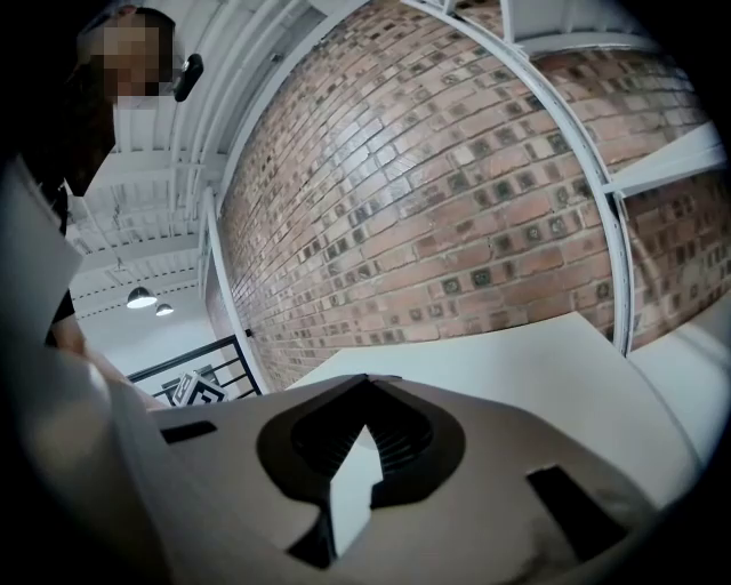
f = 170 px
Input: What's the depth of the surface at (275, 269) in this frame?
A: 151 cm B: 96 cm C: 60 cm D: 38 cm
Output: B
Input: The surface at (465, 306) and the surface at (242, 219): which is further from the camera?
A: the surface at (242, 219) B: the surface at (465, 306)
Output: A
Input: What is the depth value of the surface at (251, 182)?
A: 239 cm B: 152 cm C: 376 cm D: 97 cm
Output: D
